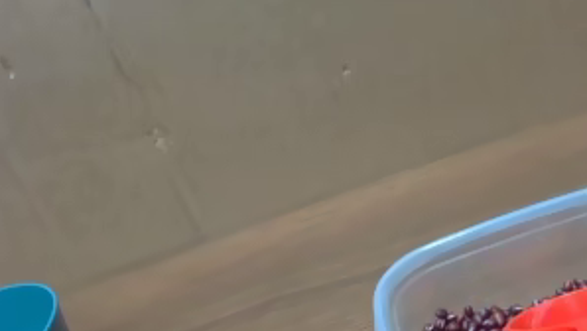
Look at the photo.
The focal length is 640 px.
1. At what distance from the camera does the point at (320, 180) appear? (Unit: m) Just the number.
0.626
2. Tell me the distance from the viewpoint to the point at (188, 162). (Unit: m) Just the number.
0.626
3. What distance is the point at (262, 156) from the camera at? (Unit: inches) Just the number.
24.5
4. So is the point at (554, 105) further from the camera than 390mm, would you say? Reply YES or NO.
YES
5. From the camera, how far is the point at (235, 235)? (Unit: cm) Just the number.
63.9
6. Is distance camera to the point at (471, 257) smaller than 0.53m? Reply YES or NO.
YES
